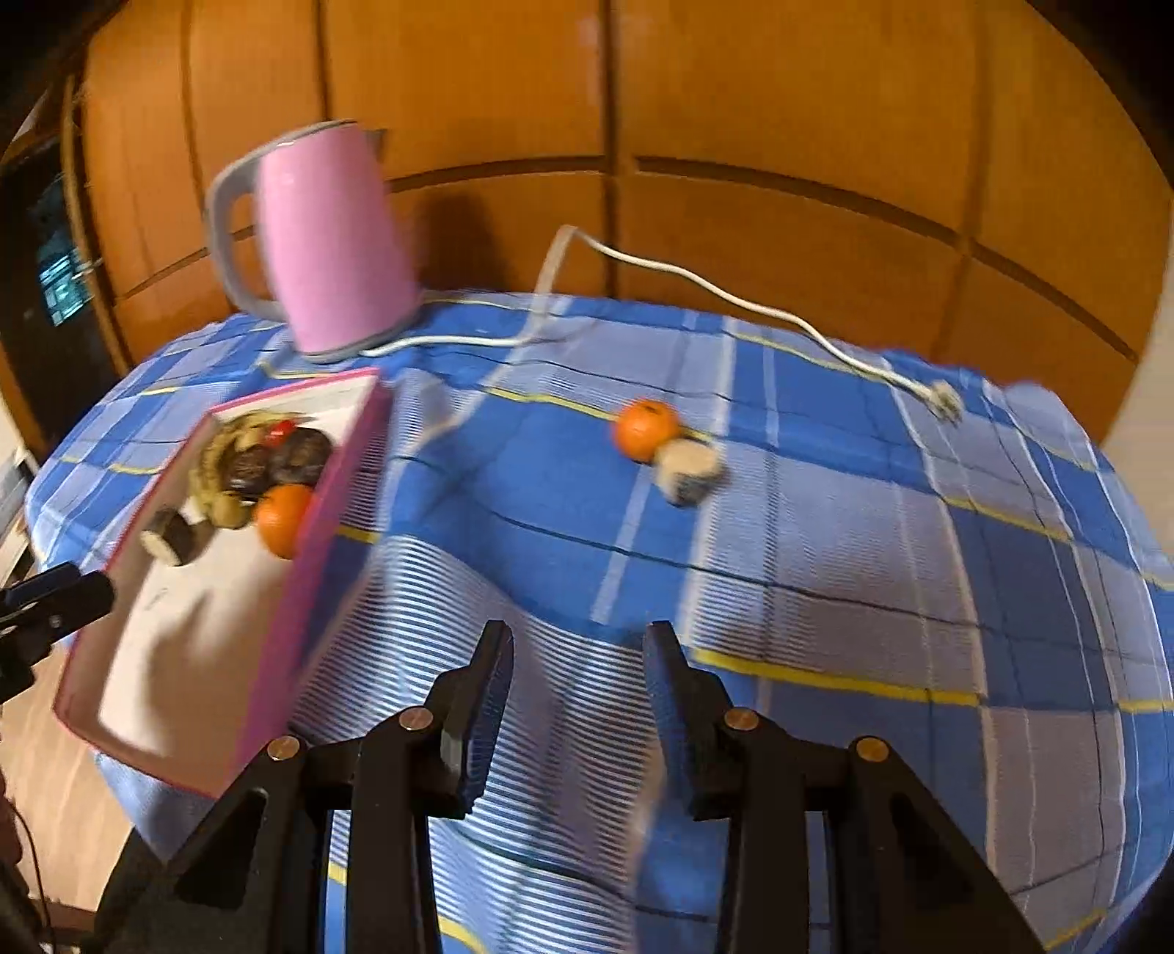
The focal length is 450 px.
Which side of the pink electric kettle is the inner side, facing the small orange mandarin at column 646, row 425, in the image, right or left?
a: left
b: right
b

Does the pink electric kettle appear somewhere other than right of the photo's centre?
a: yes
b: no
a

Sorting by position in the frame with the lowest in the image listed first, which of the small orange mandarin at column 646, row 425 or the pink electric kettle comes first?
a: the small orange mandarin
b: the pink electric kettle
a

If a scanner read this picture from top to bottom, which of the small orange mandarin at column 646, row 425 or the pink electric kettle would get scanned first?
a: the small orange mandarin
b: the pink electric kettle
b

